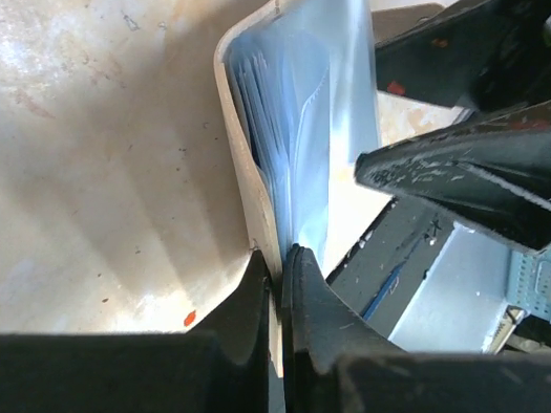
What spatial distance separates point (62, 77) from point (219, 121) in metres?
0.063

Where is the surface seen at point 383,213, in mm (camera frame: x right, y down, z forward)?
(78, 5, 325)

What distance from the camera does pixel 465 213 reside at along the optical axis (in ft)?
0.577

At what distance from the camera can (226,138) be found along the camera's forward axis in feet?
0.599

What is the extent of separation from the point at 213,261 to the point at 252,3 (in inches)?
4.16

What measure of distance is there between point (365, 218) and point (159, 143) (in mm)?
179

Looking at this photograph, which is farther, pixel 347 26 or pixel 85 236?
pixel 347 26

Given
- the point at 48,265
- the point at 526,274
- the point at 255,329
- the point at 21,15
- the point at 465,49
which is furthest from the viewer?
the point at 526,274

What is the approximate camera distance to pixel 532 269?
76.0 cm

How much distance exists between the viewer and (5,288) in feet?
0.422

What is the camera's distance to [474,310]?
65.1 centimetres

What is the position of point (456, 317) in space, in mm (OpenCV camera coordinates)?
(225, 138, 561)

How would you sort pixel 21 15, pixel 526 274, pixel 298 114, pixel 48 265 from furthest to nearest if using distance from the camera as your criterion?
pixel 526 274
pixel 298 114
pixel 48 265
pixel 21 15

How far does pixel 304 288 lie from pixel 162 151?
0.260ft

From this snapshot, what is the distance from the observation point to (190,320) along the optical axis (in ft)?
0.630

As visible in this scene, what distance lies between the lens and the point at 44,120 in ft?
0.412

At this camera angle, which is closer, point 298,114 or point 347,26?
point 298,114

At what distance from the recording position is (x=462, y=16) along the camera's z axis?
0.618 ft

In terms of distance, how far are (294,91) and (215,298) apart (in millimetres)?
98

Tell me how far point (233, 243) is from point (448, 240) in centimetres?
31.7

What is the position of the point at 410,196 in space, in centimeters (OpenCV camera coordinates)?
(5.3, -0.4, 17.6)

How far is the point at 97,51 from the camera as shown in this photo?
5.20 inches
